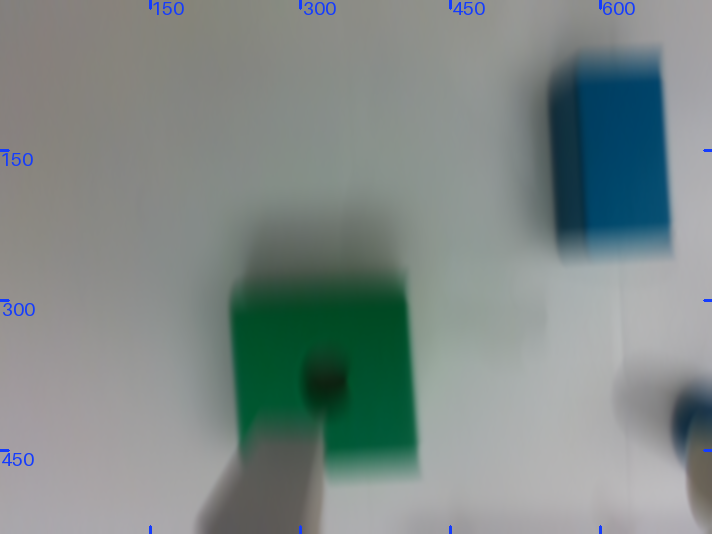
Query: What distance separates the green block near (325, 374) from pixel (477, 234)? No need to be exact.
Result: Looks like 8 centimetres.
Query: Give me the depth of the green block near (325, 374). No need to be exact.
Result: I'd say 25 centimetres.
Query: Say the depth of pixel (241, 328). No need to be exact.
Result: 23 centimetres from the camera.
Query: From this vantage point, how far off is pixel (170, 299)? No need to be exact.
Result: I'd estimate 26 centimetres.
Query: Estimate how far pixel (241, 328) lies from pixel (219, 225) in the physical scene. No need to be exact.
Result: Roughly 5 centimetres.
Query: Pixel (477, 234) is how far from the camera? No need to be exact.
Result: Close to 25 centimetres.
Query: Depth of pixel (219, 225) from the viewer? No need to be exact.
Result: It's about 25 centimetres away.
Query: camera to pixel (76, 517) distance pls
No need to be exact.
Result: Pixel (76, 517) sits about 26 centimetres away.
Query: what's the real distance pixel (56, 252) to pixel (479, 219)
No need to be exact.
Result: I'd say 16 centimetres.
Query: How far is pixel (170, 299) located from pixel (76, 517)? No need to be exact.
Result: Looks like 9 centimetres.
